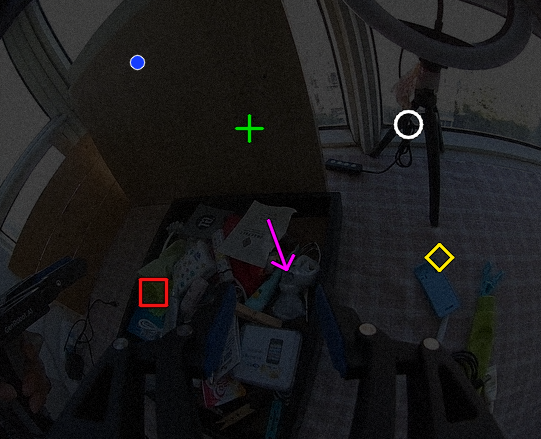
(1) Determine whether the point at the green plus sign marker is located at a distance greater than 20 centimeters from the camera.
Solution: yes
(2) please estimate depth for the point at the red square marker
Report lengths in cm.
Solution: 29.3 centimeters
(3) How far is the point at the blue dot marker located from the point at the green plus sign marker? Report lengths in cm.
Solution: 24.2 centimeters
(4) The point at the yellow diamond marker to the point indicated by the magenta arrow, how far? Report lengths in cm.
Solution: 20.9 centimeters
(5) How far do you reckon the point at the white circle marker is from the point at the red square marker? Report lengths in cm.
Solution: 44.2 centimeters
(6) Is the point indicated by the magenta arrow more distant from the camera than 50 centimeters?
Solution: no
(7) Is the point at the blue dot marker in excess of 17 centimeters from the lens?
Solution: yes
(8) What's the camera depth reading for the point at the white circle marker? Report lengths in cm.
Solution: 24.4 centimeters
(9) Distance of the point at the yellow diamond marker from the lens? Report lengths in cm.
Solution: 23.4 centimeters
